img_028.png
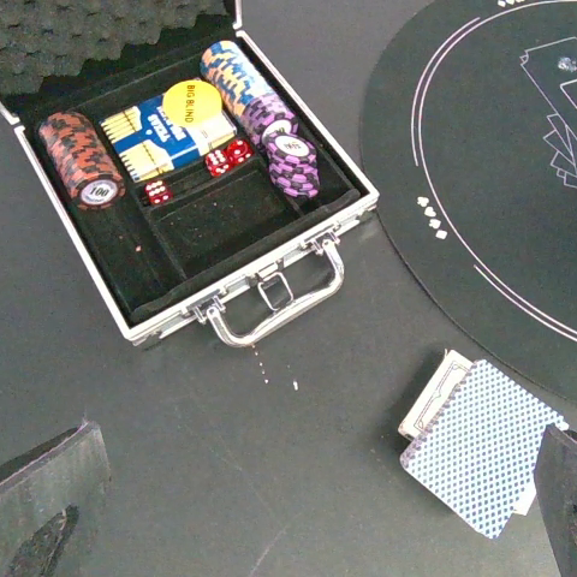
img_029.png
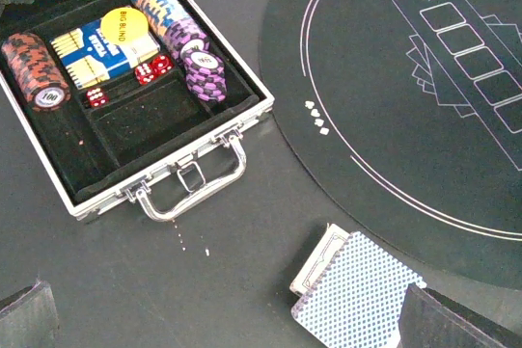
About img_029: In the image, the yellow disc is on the left.
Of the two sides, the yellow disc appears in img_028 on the left.
